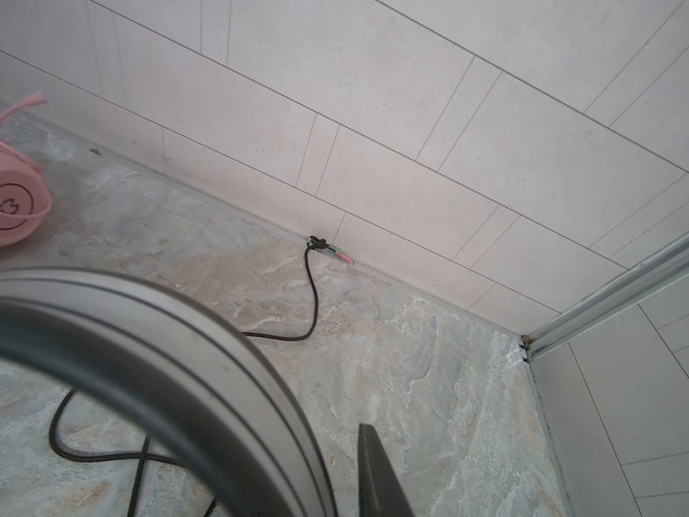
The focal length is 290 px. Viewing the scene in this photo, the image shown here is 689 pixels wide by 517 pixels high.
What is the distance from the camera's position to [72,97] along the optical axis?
18.64 inches

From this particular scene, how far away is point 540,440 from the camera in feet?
1.488

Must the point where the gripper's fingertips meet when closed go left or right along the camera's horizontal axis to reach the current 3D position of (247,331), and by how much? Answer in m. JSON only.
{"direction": "left", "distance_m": 0.125}

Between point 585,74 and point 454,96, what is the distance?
137 mm

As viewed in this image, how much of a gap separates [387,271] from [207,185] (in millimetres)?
376

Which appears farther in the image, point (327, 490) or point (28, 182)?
point (28, 182)

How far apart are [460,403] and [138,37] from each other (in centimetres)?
67.8

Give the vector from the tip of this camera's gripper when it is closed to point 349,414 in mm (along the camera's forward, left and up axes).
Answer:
(271, -12, -131)

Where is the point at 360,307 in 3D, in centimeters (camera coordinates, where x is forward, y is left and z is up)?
(48.4, -2.5, -8.0)

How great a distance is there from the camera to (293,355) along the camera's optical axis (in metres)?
0.383

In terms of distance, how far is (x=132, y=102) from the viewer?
46.5cm

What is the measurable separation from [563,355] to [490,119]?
440 mm

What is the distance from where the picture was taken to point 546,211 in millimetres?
465

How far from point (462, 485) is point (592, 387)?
308 mm

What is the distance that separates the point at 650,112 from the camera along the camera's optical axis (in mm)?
373

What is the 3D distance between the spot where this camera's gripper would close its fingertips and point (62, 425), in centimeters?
31.6

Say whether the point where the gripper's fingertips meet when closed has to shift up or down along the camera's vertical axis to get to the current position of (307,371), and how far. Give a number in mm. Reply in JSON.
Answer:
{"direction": "down", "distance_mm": 85}

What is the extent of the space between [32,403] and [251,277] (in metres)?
0.261

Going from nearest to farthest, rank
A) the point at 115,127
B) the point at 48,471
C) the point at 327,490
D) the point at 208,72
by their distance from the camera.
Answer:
the point at 327,490 < the point at 48,471 < the point at 208,72 < the point at 115,127

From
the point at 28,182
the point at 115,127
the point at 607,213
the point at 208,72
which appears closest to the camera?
the point at 28,182

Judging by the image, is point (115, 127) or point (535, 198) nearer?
point (535, 198)

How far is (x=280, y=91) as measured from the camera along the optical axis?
1.392 feet

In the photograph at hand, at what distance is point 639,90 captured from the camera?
1.193 ft

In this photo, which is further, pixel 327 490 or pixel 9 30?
pixel 9 30

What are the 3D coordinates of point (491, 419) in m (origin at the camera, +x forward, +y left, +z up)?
(0.442, -0.224, -0.231)

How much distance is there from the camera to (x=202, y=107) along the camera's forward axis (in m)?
0.454

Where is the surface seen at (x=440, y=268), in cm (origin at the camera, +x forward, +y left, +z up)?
(56.5, -18.0, -2.1)
